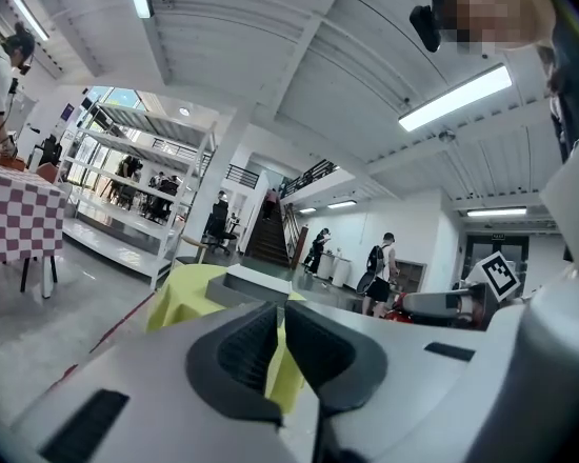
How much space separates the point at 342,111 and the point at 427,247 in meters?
2.75

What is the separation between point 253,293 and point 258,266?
9.440 ft

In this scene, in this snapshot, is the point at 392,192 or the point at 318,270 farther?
the point at 318,270

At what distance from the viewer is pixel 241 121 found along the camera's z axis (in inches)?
78.82

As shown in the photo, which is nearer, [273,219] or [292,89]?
[292,89]

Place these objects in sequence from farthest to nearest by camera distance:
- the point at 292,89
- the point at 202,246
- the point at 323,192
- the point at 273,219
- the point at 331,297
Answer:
the point at 273,219
the point at 323,192
the point at 331,297
the point at 292,89
the point at 202,246

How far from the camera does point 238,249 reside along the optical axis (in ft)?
13.81

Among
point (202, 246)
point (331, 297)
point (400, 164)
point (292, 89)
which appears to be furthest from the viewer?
point (331, 297)

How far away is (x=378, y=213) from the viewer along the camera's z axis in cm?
380.6

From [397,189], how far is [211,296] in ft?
13.01

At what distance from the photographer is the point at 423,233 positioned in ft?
8.56

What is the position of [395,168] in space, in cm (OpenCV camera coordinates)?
(201.5, -116.0, 260.4)

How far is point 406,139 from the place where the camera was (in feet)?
6.08

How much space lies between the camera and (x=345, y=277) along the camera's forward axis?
4.06m

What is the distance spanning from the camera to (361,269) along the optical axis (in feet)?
12.47

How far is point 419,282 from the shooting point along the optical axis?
235.4cm

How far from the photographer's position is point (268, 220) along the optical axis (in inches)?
187.23

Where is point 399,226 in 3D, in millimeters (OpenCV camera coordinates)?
(2428, -85, 3163)

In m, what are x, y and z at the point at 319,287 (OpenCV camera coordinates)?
(0.657, 1.227, 3.362)

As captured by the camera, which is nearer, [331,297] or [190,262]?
[190,262]

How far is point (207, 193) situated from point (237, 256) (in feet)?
6.43

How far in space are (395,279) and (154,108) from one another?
30.929 ft

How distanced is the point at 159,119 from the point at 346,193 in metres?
4.34
